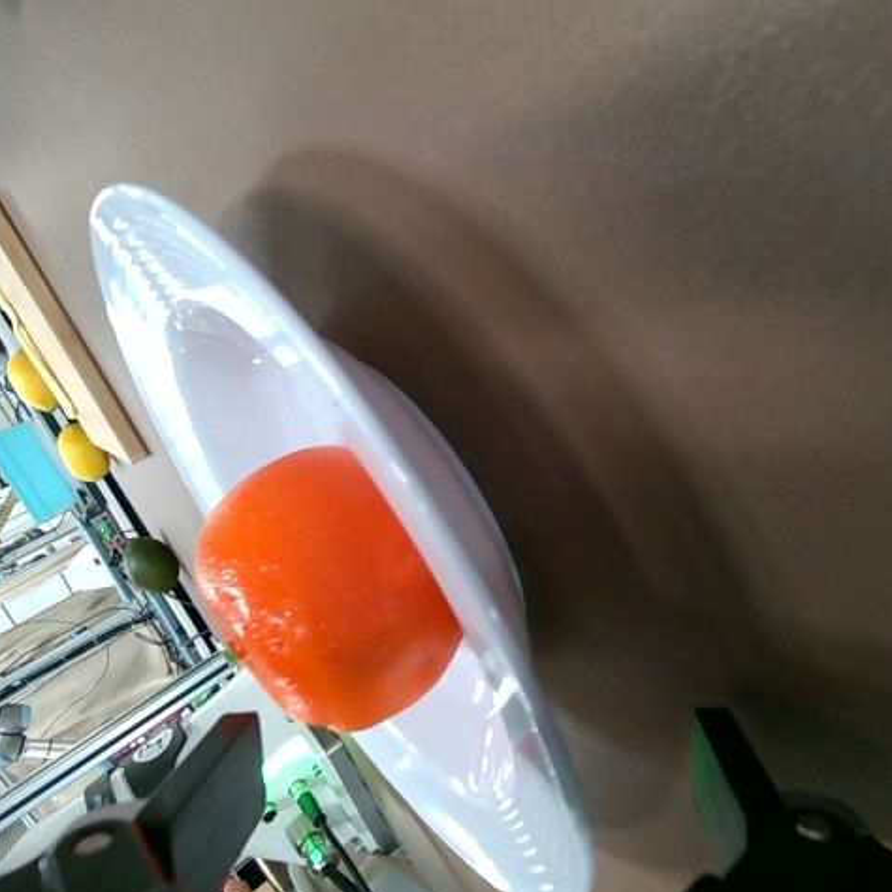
How much should the claw move across and up or down to aim at the orange at <326, 586> (centimetres)? A rough figure will do. Go 4 cm to the left and 3 cm up.
